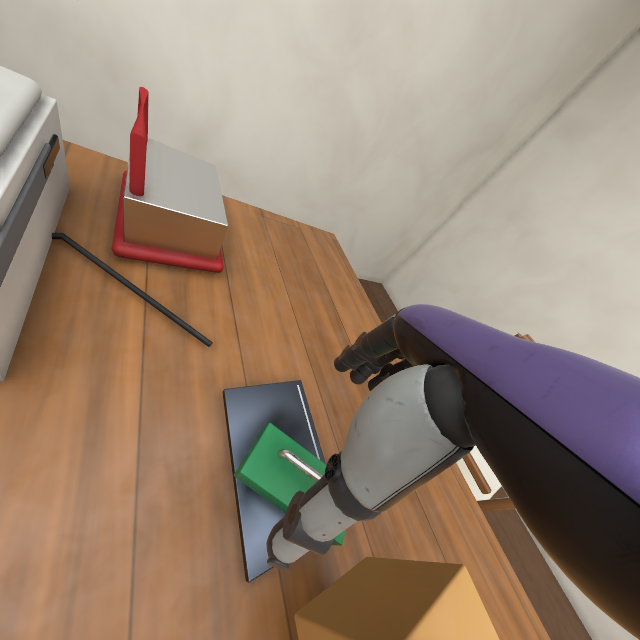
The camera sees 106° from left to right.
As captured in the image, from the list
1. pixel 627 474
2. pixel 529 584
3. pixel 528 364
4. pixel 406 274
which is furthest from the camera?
pixel 406 274

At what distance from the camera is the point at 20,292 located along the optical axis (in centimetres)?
28.2

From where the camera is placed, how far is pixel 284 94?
1094 mm

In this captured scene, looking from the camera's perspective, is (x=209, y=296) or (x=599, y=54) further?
(x=599, y=54)

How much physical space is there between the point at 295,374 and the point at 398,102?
1556mm

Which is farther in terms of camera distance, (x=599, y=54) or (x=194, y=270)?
(x=599, y=54)

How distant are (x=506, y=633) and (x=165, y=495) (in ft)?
1.871

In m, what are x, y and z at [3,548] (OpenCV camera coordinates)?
(-0.267, 0.193, 0.203)

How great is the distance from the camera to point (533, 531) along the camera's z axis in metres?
0.075

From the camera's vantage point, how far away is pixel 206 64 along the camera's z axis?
94.5cm

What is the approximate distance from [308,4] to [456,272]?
1.845 meters

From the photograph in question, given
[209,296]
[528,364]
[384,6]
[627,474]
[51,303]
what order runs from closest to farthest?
[627,474]
[528,364]
[51,303]
[209,296]
[384,6]

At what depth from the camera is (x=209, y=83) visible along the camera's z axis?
99.1cm

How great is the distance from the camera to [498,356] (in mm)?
99

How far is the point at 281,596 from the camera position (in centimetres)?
27.4

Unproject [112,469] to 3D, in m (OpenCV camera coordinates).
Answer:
(-0.227, 0.163, 0.263)

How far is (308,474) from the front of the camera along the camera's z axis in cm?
29.5

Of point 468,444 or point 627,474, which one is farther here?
point 468,444

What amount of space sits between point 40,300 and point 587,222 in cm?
237.1

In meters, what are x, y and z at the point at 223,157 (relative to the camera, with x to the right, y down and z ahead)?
(-0.489, -0.824, 1.220)

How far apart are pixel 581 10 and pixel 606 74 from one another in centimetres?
48.4

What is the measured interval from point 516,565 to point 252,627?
1998mm

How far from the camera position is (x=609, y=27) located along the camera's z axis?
1.291 m
